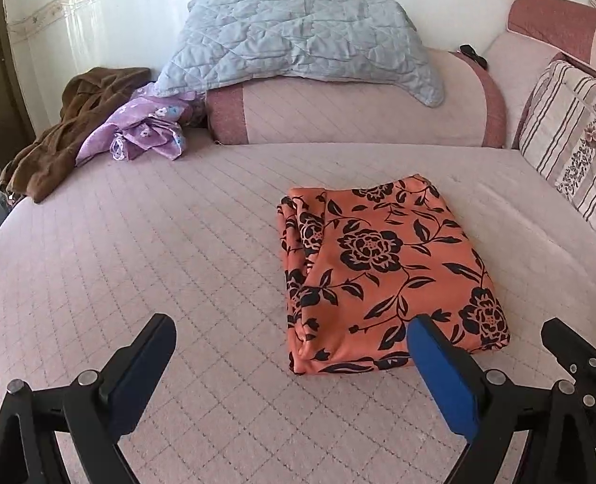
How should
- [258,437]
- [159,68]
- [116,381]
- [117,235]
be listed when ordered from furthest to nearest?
1. [159,68]
2. [117,235]
3. [258,437]
4. [116,381]

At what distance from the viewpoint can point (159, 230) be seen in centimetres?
39.4

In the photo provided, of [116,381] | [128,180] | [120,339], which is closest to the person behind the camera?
[116,381]

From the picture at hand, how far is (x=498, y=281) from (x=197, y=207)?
452 mm

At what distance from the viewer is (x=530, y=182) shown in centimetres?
49.3

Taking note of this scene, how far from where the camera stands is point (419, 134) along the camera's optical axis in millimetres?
594

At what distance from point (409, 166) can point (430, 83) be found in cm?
21.1

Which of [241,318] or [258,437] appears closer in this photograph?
[258,437]

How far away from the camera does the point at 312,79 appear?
54.0cm

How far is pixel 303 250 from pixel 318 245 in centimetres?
2.2

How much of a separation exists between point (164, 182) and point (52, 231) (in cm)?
24.5

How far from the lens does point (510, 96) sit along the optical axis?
0.567 meters

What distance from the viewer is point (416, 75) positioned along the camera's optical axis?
0.508 metres

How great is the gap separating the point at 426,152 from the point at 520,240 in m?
0.285

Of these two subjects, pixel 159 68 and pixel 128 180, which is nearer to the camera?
pixel 128 180

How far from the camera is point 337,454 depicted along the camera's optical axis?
0.199 meters

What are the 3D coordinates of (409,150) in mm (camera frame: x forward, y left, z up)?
(568, -240, 195)

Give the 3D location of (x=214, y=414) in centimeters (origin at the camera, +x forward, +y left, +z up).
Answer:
(22.4, 7.4, -15.8)

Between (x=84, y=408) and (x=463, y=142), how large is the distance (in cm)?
76.6

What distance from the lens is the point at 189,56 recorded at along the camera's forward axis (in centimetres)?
48.1

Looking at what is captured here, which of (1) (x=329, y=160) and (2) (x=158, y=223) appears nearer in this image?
(2) (x=158, y=223)

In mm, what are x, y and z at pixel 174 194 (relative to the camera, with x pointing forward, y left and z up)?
(459, 211, 80)

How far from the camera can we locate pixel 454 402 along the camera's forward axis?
6.7 centimetres
